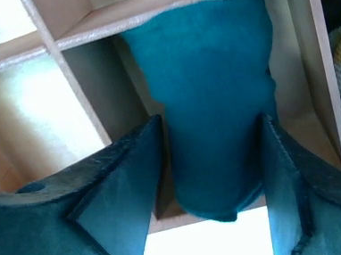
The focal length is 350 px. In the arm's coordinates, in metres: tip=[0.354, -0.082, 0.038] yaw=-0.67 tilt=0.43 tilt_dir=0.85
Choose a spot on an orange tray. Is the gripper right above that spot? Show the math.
Orange tray: pixel (171, 2)
Where the gripper would land: (209, 123)
Gap right in the picture ≈ -0.011 m
Gap up in the picture ≈ 0.055 m
Picture right, in the arm's axes = (cos(yaw), sin(yaw)) = (cos(-0.67), sin(-0.67)) = (0.784, -0.621)
Picture up, in the arm's axes = (-sin(yaw), cos(yaw)) = (0.621, 0.784)
Move = gap right * picture right + gap up * picture up = -0.011 * (0.784, -0.621) + 0.055 * (0.621, 0.784) = (0.026, 0.050) m
New position = tip + move = (0.354, -0.082) + (0.026, 0.050) = (0.380, -0.032) m
Length of the move = sqrt(0.026^2 + 0.050^2) = 0.056 m
Lined up (within 0.02 m)? 0.056 >= 0.02, so no
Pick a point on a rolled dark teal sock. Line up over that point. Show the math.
Rolled dark teal sock: pixel (207, 65)
Where the gripper would land: (209, 123)
Gap right in the picture ≈ 0.000 m
Gap up in the picture ≈ 0.032 m
Picture right, in the arm's axes = (cos(yaw), sin(yaw)) = (cos(-0.67), sin(-0.67)) = (0.784, -0.621)
Picture up, in the arm's axes = (-sin(yaw), cos(yaw)) = (0.621, 0.784)
Move = gap right * picture right + gap up * picture up = 0.000 * (0.784, -0.621) + 0.032 * (0.621, 0.784) = (0.020, 0.025) m
New position = tip + move = (0.354, -0.082) + (0.020, 0.025) = (0.374, -0.057) m
Length of the move = sqrt(0.020^2 + 0.025^2) = 0.032 m
Lined up to begin with (within 0.02 m)? 0.032 >= 0.02, so no
